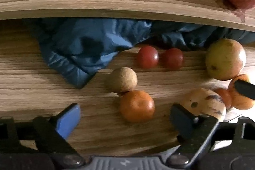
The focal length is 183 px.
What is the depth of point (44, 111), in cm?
15.9
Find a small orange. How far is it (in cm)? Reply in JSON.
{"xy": [137, 106], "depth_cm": 15.9}
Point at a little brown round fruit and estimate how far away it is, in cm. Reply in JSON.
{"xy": [121, 80], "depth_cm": 16.9}
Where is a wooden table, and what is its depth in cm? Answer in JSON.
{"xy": [1, 88], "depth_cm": 15.5}
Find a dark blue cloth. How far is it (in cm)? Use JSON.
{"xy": [84, 49], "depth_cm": 16.7}
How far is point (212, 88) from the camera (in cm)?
21.5
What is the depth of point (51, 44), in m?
0.163
